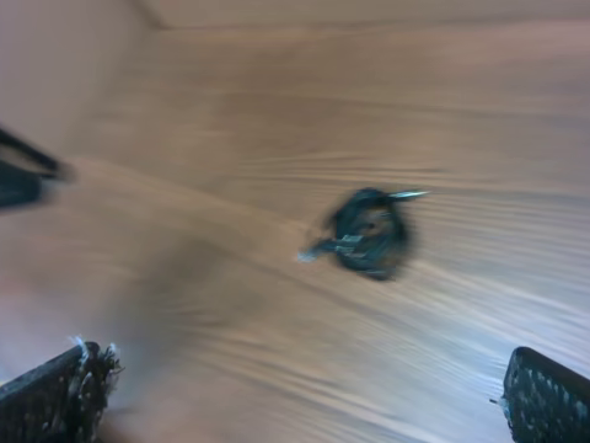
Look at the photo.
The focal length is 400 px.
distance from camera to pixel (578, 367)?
It's 34.3 centimeters away.

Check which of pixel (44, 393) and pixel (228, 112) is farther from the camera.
Pixel (228, 112) is the farther one.

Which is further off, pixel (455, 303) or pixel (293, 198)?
Pixel (293, 198) is further.

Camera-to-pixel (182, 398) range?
52.9 centimeters from the camera.

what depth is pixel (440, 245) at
It's roughly 45.0 centimeters from the lens.

